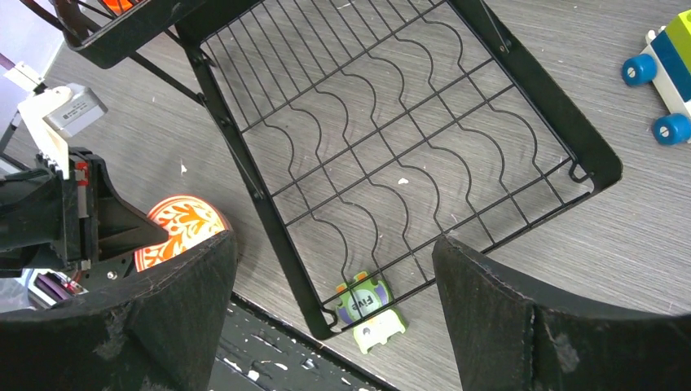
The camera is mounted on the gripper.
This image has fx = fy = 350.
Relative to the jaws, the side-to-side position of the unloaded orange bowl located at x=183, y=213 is 16.8 centimeters to the left.
